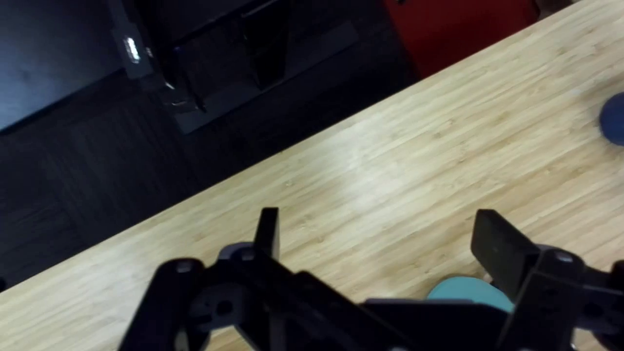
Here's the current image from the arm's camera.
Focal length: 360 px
Q: From the camera, how far is the streaky-grained wooden table @ [366, 185]?
A: 38.3 cm
Q: Please report the distance between the lens and the spot at [271, 97].
A: 114.2 cm
Q: What is the distance between the camera and the spot at [333, 112]?
A: 115.4 cm
